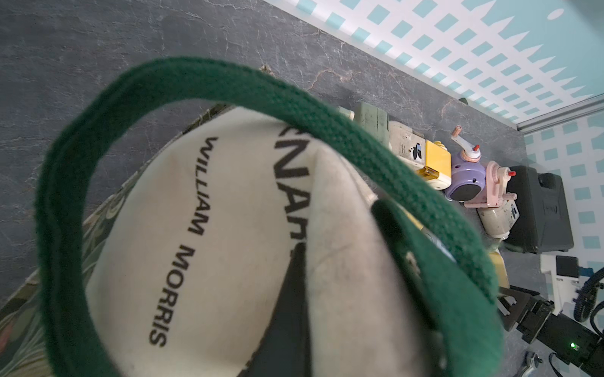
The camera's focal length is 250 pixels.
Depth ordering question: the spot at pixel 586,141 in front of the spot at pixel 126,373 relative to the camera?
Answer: no
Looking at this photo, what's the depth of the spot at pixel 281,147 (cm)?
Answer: 9.3 centimetres
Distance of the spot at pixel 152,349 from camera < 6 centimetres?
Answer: no
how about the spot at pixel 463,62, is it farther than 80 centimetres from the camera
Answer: no
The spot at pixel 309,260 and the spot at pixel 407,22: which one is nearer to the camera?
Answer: the spot at pixel 309,260
